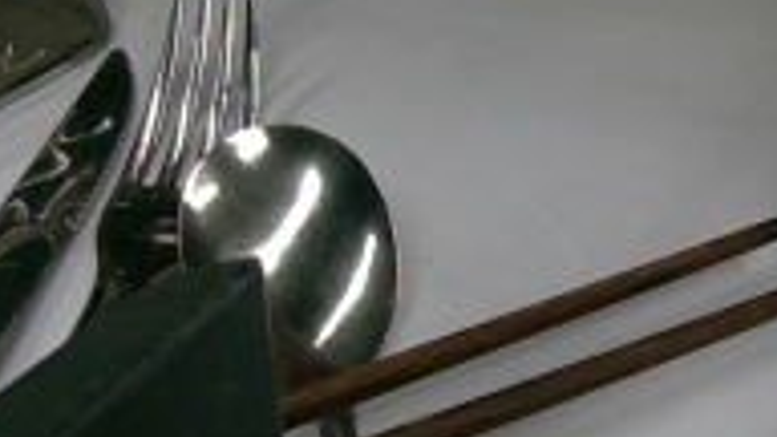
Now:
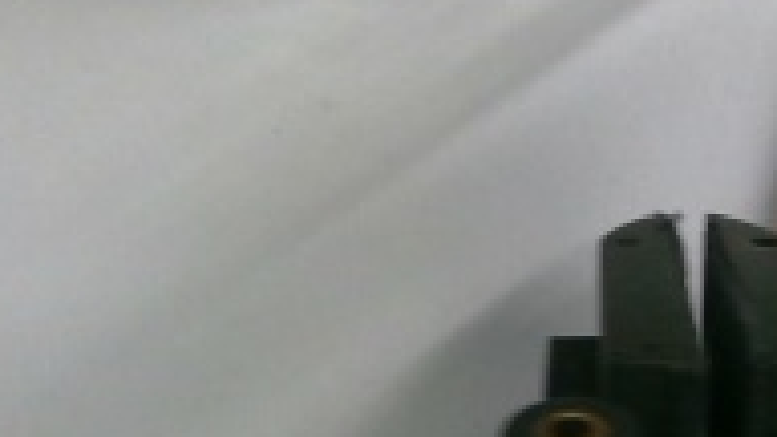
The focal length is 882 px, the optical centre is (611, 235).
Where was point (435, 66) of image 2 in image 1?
out of view
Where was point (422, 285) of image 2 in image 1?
out of view
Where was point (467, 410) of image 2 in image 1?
out of view
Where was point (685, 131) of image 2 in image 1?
out of view
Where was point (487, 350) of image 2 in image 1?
out of view
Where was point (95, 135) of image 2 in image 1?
out of view
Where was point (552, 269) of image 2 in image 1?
out of view
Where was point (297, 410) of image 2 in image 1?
out of view
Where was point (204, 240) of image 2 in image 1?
out of view
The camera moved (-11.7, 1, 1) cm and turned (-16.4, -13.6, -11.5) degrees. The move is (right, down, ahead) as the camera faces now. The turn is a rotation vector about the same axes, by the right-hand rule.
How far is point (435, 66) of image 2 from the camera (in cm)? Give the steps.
In image 1: out of view, so can't triangulate
Depth by eye ≈ 14.1 cm
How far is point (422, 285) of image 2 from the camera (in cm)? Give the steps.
In image 1: out of view, so can't triangulate
Depth by eye ≈ 12.7 cm
